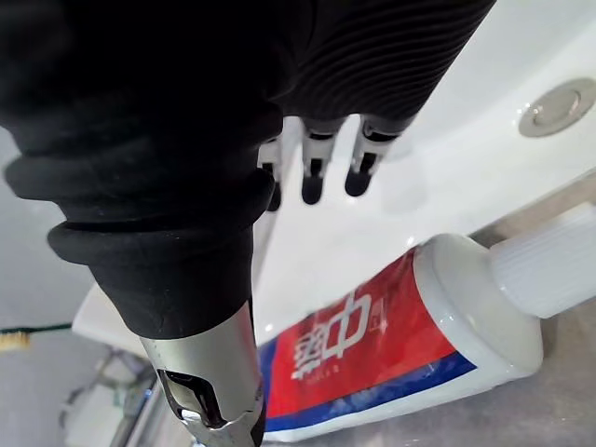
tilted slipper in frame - no
range to the stiff cap - 10.3 centimeters
